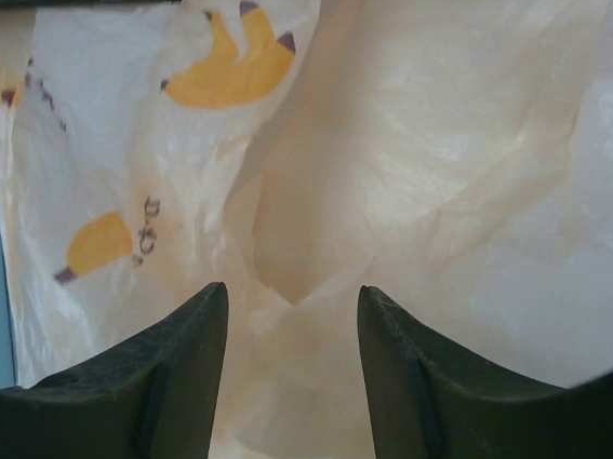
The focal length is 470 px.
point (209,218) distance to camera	185 millimetres
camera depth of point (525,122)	198 millimetres
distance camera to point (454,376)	77 millimetres
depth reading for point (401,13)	226 millimetres
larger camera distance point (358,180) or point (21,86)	point (358,180)
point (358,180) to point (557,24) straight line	106 millimetres
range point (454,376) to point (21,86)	183 millimetres
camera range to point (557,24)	197 millimetres
